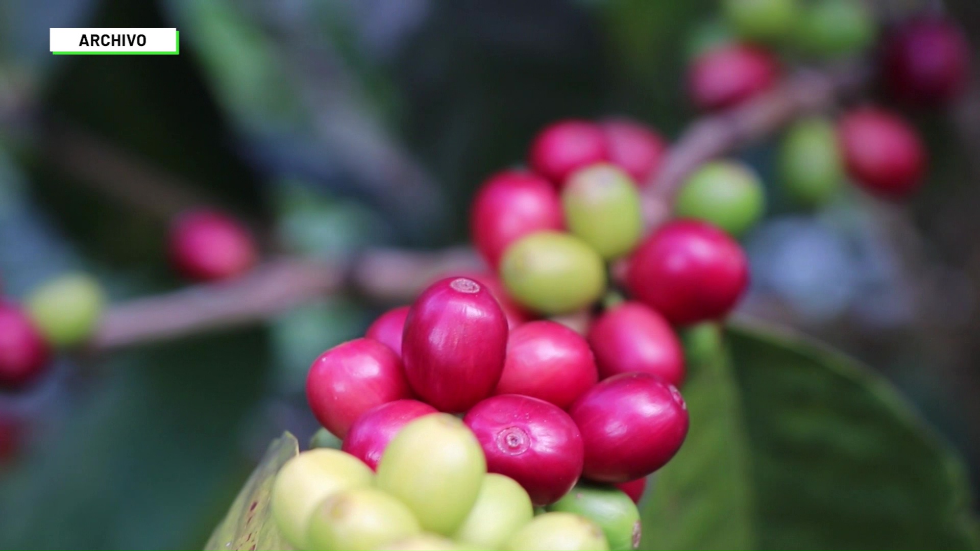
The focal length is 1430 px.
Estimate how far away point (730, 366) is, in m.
0.221
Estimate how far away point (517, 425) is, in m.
0.159
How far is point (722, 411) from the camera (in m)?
0.220
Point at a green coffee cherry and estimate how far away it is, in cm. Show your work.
Location: (434, 471)
Edge pixels: (422, 417), (448, 534)
Size in the image = sqrt((448 - 422)^2 + (534 - 417)^2) = 120 px
Actual size: about 1.2 cm
Distance from the camera = focal length * actual size / size in the image = 1430 * 1.2 / 120 = 14.3 cm
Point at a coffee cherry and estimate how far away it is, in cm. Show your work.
Location: (455, 344)
Edge pixels: (448, 411), (461, 277)
Size in the image = sqrt((461 - 448)^2 + (411 - 277)^2) = 135 px
Actual size: about 1.5 cm
Distance from the camera = focal length * actual size / size in the image = 1430 * 1.5 / 135 = 15.9 cm
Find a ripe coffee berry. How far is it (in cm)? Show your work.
Location: (688, 272)
Edge pixels: (626, 271), (748, 274)
Size in the image = sqrt((748 - 626)^2 + (274 - 271)^2) = 122 px
Actual size: about 1.7 cm
Distance from the camera = focal length * actual size / size in the image = 1430 * 1.7 / 122 = 19.9 cm
